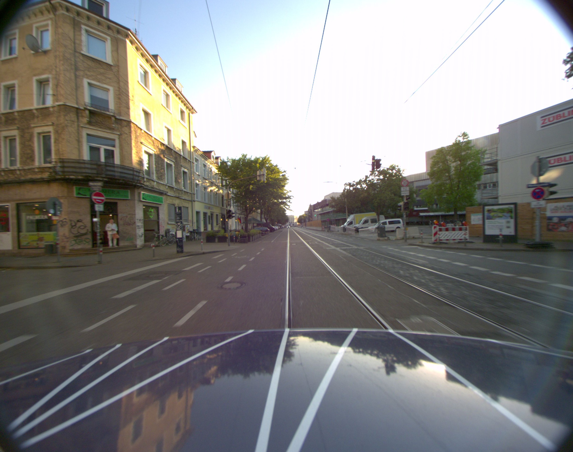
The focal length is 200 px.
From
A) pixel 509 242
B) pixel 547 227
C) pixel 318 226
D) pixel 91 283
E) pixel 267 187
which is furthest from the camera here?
pixel 318 226

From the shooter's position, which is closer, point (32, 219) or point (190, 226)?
point (32, 219)

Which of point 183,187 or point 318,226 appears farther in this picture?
point 318,226

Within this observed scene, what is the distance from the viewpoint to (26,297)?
17.0 feet

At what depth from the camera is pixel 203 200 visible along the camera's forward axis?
25.0 m

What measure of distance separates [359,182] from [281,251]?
25.6m

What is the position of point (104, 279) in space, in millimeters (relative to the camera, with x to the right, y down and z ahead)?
(-6321, 1782, 6933)

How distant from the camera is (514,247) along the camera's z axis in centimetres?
1050

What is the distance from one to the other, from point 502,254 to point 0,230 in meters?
28.1

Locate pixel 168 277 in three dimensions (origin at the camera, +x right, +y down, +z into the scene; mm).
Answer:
(-4121, 1691, 6953)

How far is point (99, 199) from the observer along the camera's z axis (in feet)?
32.2

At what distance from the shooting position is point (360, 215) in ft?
129

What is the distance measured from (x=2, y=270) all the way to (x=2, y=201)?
581cm

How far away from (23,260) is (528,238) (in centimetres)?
3100

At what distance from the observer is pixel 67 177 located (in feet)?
36.0

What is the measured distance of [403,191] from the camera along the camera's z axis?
15.9m

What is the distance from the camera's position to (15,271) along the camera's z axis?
939 cm

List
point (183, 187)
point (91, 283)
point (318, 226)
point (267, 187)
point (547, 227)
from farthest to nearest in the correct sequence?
point (318, 226)
point (267, 187)
point (183, 187)
point (547, 227)
point (91, 283)

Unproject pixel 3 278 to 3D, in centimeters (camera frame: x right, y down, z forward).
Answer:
(-1103, 195, 782)

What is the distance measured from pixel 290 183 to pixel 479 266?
39.1m

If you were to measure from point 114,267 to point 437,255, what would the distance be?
608 inches

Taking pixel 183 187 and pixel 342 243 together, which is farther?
pixel 183 187

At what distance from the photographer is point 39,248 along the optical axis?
12.0 meters
